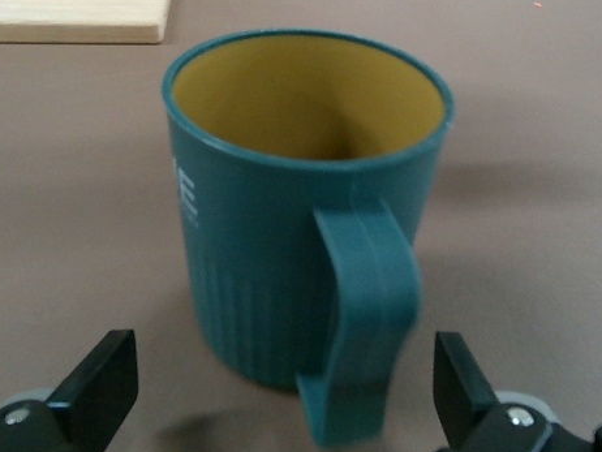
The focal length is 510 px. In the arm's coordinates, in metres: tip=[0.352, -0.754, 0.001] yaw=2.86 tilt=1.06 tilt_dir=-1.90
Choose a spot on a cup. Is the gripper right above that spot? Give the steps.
Cup: pixel (288, 190)
Going straight down, the gripper lands at: (285, 360)
Offset right in the image ≈ -0.002 m
Offset up in the image ≈ -0.005 m (as if seen from straight overhead; perspective puts the point's pixel above the landing spot)
Image right, in the arm's axes = (cos(yaw), sin(yaw)) = (cos(2.86), sin(2.86)) = (-0.961, 0.278)
Image up, in the arm's axes = (-sin(yaw), cos(yaw)) = (-0.278, -0.961)
Move = offset right × image right + offset up × image up = -0.002 × (-0.961, 0.278) + (-0.005) × (-0.278, -0.961) = (0.003, 0.004) m
Goal = tip + move = (0.352, -0.754) + (0.003, 0.004) = (0.355, -0.750) m
Length of the move = √(0.003² + 0.004²) = 0.005 m
Lined up (within 0.02 m)? 0.005 < 0.02, so yes
